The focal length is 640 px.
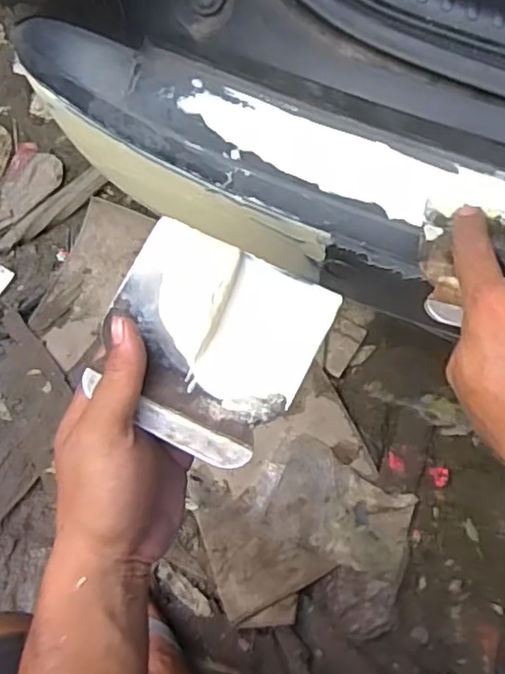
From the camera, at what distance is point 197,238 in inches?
14.80

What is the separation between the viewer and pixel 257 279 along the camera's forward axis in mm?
373

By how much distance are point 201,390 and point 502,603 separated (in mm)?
736

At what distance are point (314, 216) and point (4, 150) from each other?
2.995 feet

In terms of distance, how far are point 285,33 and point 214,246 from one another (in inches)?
6.64

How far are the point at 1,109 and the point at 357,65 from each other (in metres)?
0.98

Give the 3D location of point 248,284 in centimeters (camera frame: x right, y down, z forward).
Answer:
(-0.4, -3.0, 37.1)

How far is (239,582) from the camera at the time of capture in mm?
885

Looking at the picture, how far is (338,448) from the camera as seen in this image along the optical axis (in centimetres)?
96.5

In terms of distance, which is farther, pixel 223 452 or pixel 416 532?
pixel 416 532

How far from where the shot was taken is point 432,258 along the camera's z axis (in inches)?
16.19

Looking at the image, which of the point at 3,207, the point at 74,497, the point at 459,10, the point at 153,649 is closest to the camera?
the point at 74,497

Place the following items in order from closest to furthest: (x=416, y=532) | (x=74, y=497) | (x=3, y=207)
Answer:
1. (x=74, y=497)
2. (x=416, y=532)
3. (x=3, y=207)

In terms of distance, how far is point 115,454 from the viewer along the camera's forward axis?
30.5cm

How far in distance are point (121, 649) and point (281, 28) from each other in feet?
1.30

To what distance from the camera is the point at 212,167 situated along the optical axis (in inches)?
18.13

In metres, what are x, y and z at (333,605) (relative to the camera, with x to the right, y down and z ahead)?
(0.108, 0.370, 0.887)

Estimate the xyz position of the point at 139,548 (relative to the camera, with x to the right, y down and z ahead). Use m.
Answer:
(-0.061, 0.113, 0.333)

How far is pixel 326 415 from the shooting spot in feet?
3.23

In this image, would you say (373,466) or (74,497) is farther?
(373,466)

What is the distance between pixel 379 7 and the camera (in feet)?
1.38

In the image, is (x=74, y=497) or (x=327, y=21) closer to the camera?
(x=74, y=497)

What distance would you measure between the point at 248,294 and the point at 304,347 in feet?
0.14
